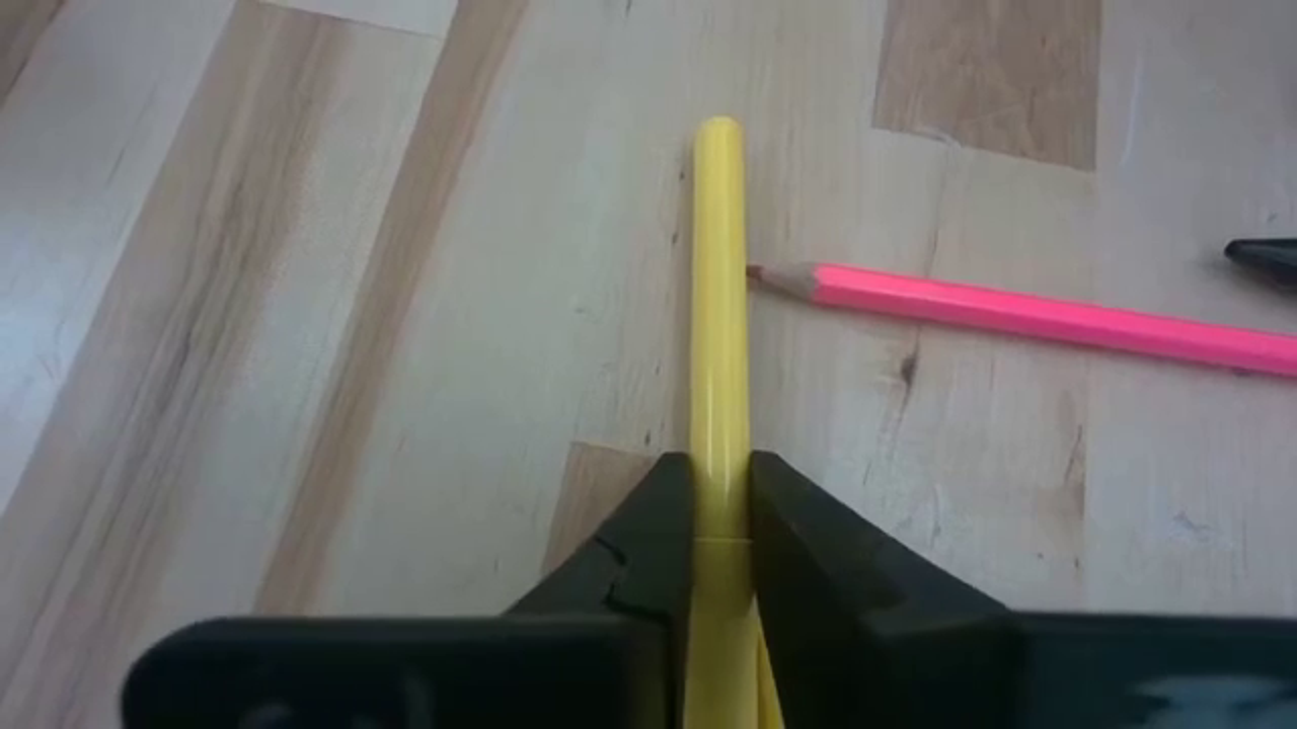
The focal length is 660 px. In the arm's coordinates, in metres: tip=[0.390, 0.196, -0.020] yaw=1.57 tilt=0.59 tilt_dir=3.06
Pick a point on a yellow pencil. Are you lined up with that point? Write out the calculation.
Yellow pencil: pixel (714, 327)
Going straight down, the gripper lands at: (713, 479)
Gap right in the picture ~ -0.002 m
Gap up in the picture ~ 0.022 m
Picture right, in the arm's axes = (cos(yaw), sin(yaw)) = (cos(1.57), sin(1.57)) = (0.001, 1.000)
Picture up, in the arm's axes = (-sin(yaw), cos(yaw)) = (-1.000, 0.001)
Move = gap right * picture right + gap up * picture up = -0.002 * (0.001, 1.000) + 0.022 * (-1.000, 0.001) = (-0.022, -0.002) m
Goal = tip + move = (0.390, 0.196) + (-0.022, -0.002) = (0.368, 0.194) m
Length of the move = sqrt((-0.022)**2 + (-0.002)**2) = 0.022 m
Lined up (within 0.02 m)? 0.022 >= 0.02, so no
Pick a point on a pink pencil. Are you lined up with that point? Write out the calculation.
Pink pencil: pixel (1034, 318)
Going straight down, the gripper lands at: (713, 479)
Gap right in the picture ~ 0.052 m
Gap up in the picture ~ 0.026 m
Picture right, in the arm's axes = (cos(yaw), sin(yaw)) = (cos(1.57), sin(1.57)) = (0.001, 1.000)
Picture up, in the arm's axes = (-sin(yaw), cos(yaw)) = (-1.000, 0.001)
Move = gap right * picture right + gap up * picture up = 0.052 * (0.001, 1.000) + 0.026 * (-1.000, 0.001) = (-0.026, 0.052) m
Goal = tip + move = (0.390, 0.196) + (-0.026, 0.052) = (0.364, 0.248) m
Length of the move = sqrt((-0.026)**2 + 0.052**2) = 0.058 m
Lined up (within 0.02 m)? 0.058 >= 0.02, so no
